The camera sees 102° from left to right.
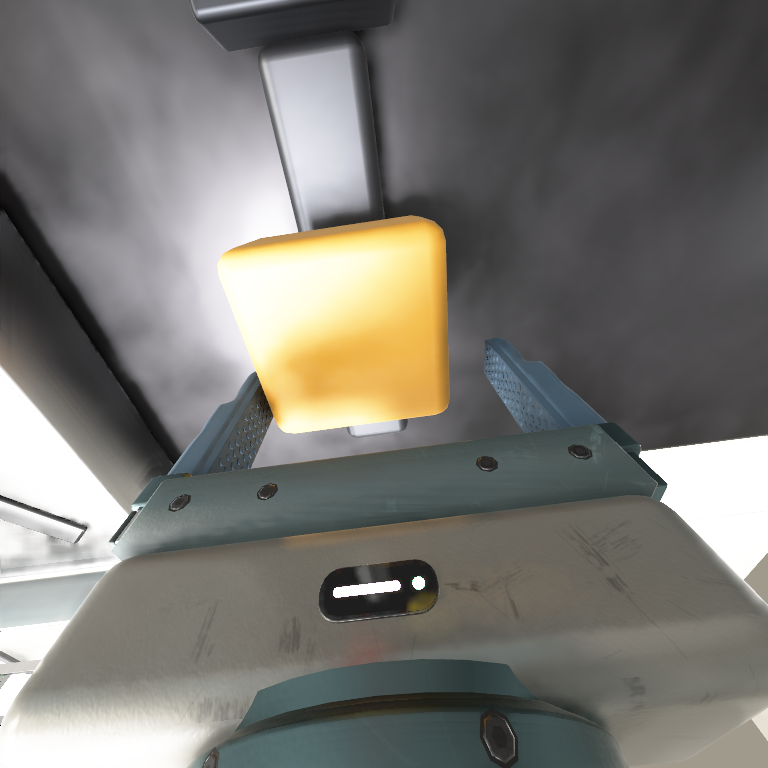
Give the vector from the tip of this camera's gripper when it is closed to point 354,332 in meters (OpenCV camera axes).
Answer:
(-0.009, -0.014, -0.041)

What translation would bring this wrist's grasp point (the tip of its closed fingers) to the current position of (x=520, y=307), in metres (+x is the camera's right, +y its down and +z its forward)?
(0.101, -0.048, 0.060)

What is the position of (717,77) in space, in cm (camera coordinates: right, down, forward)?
(17.7, -16.2, 16.4)

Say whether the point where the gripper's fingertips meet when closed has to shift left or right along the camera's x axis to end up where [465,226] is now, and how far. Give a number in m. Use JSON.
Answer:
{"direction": "right", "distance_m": 0.054}

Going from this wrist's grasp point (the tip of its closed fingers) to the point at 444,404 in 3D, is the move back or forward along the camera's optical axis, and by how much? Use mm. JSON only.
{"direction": "back", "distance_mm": 20}

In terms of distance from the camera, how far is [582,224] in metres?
0.198

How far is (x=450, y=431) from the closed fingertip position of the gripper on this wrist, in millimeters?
142

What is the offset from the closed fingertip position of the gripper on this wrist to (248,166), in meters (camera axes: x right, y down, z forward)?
(-0.073, -0.116, 0.011)

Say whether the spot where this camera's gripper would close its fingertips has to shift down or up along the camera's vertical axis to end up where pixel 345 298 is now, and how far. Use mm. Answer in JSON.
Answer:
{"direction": "up", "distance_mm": 25}

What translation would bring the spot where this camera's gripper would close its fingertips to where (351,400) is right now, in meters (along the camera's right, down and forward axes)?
(-0.012, 0.014, -0.025)

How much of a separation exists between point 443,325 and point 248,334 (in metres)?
0.077

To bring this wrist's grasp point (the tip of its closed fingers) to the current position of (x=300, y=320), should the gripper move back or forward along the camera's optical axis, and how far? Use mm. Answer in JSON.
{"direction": "back", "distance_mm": 45}

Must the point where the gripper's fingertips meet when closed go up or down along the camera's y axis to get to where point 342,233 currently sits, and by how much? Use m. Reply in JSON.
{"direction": "up", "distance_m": 0.047}

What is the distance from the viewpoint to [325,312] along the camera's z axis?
11.8 cm

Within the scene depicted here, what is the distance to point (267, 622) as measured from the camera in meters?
0.048

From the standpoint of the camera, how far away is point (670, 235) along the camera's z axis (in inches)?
8.02

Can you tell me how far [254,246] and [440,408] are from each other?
3.95 inches

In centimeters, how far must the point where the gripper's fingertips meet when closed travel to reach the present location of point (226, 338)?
13.1

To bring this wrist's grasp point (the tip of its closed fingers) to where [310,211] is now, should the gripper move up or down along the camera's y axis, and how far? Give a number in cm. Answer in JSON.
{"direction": "up", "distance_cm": 8.1}

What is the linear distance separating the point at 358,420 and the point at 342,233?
79mm
